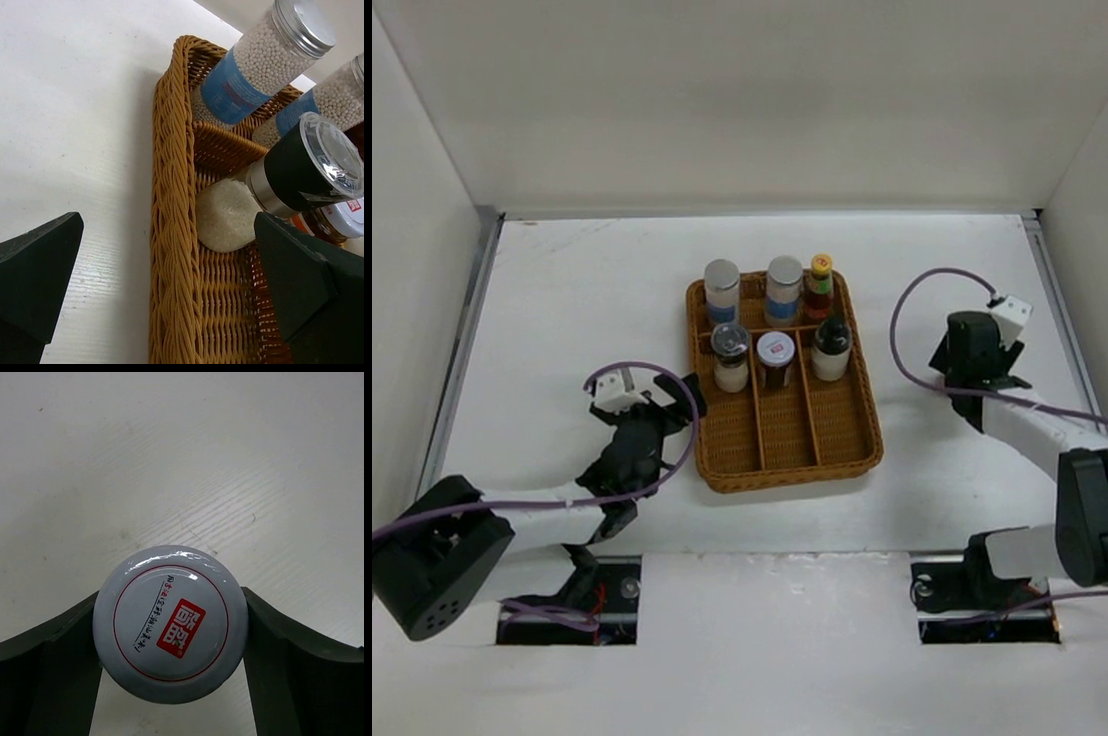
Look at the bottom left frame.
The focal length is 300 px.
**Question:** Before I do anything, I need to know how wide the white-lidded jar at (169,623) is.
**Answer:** 5.7 cm

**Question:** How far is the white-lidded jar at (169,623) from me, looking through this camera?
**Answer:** 10.6 cm

